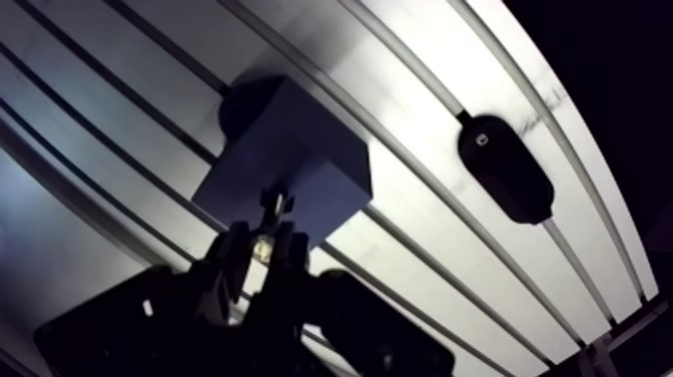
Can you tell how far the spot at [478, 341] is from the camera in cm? 37.9cm
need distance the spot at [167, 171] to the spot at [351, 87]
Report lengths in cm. 15.6cm
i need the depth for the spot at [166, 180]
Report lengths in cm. 28.8cm
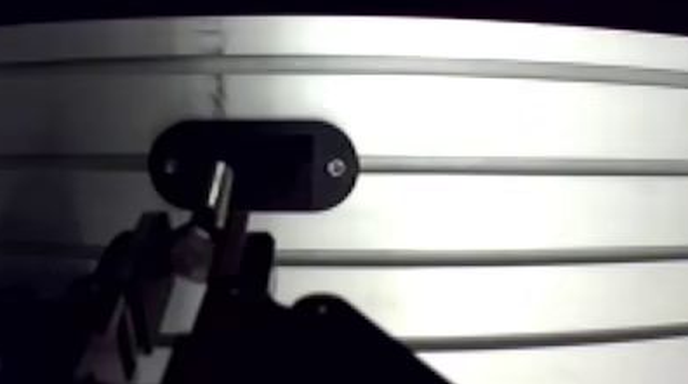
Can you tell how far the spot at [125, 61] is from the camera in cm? 32.4cm
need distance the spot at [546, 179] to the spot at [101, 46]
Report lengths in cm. 24.0cm
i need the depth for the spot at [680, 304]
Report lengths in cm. 36.0cm
